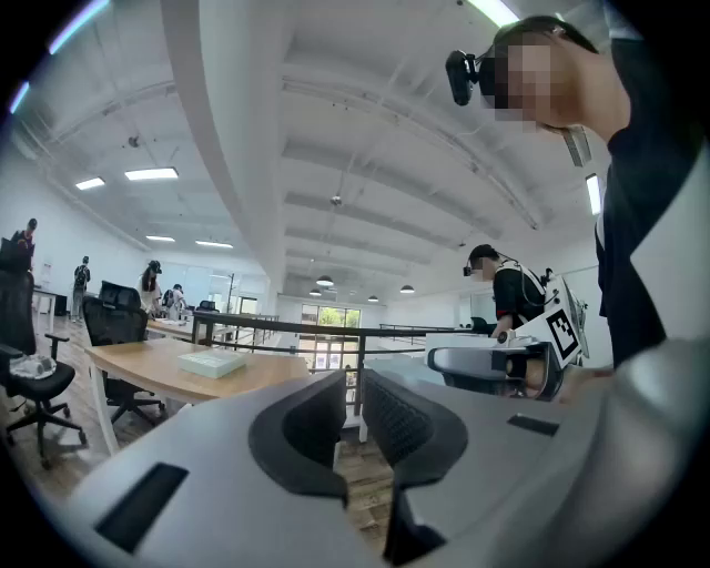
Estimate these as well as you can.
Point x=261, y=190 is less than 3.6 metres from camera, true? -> Yes
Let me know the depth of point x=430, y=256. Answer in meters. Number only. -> 6.51
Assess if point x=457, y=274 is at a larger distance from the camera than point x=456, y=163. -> Yes
